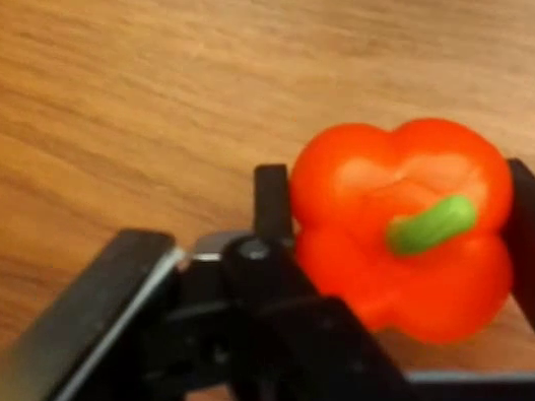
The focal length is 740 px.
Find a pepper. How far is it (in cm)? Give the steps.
Position in the image: (401, 192)
Edge pixels: (402, 125), (402, 330)
Span in the image = 330 - 125 = 205 px
True span ~ 4.3 cm
Depth = focal length * true span / span in the image = 740 * 4.3 / 205 = 15.5 cm
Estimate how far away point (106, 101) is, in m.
0.236
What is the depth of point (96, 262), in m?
0.119
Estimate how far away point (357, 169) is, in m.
0.154
